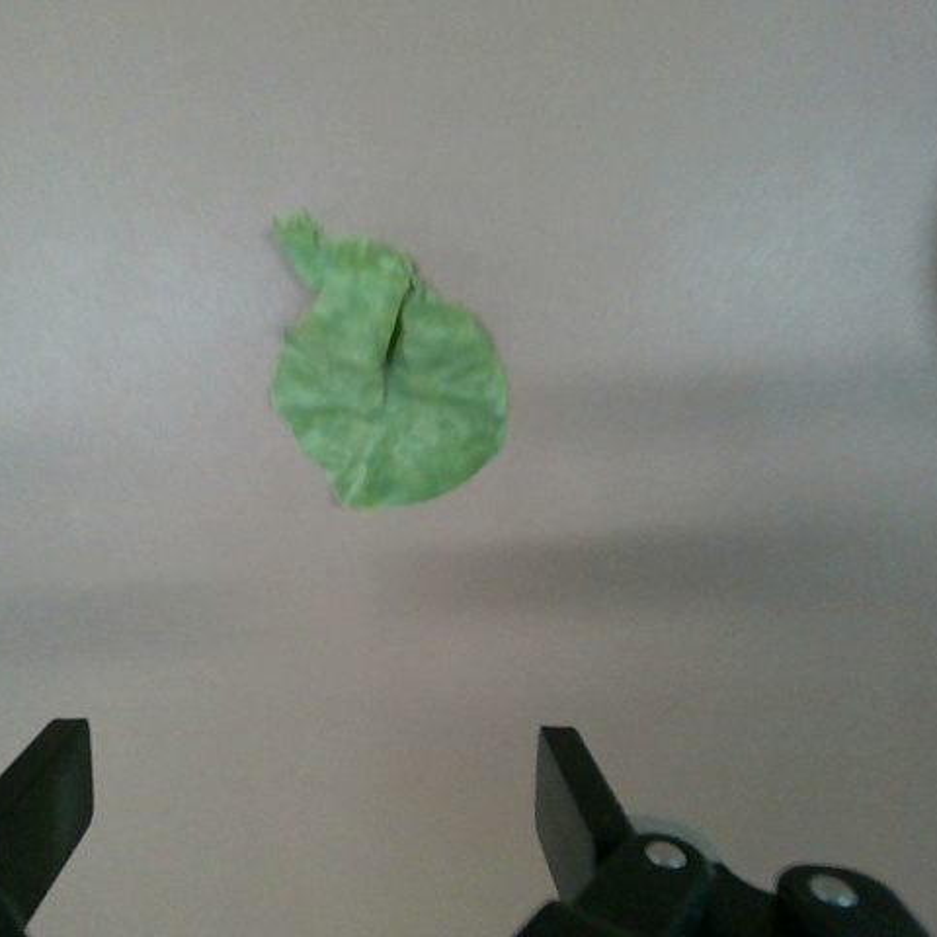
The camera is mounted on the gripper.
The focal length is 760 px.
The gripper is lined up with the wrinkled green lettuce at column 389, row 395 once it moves 2 centimeters right and 8 centimeters up.
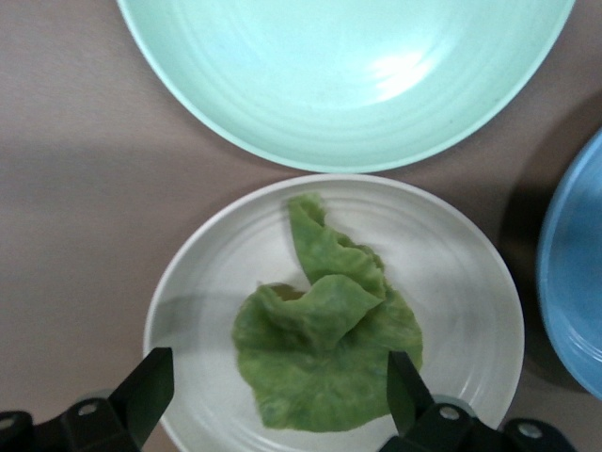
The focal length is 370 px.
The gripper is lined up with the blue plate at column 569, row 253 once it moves 15 centimeters right and 5 centimeters up.
